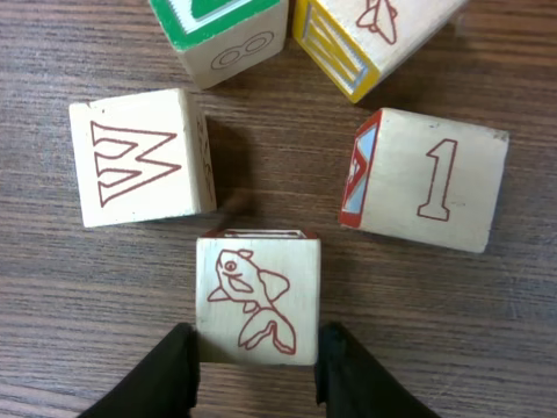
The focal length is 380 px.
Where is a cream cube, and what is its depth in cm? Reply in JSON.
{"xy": [140, 143], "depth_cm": 8.9}
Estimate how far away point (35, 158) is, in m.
0.12
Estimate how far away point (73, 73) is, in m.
0.12
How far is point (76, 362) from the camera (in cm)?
12.3
